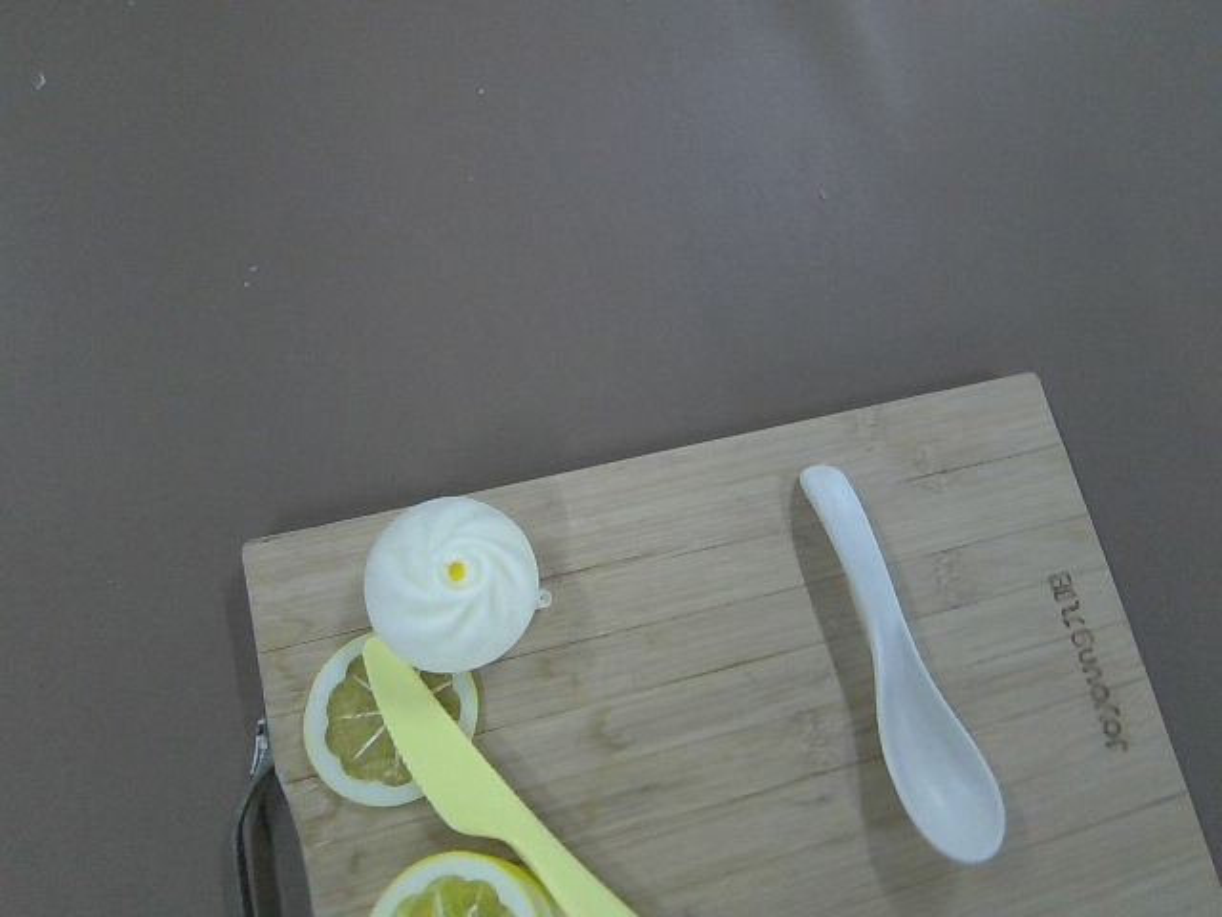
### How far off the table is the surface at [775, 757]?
Approximately 19 mm

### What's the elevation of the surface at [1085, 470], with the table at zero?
Approximately 0 mm

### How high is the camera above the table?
Approximately 305 mm

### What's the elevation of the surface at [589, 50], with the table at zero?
Approximately 0 mm

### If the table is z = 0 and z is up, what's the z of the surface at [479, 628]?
Approximately 54 mm

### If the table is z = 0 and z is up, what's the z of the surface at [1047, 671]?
Approximately 20 mm

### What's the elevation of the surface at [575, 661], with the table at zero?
Approximately 23 mm

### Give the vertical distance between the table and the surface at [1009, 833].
Approximately 19 mm

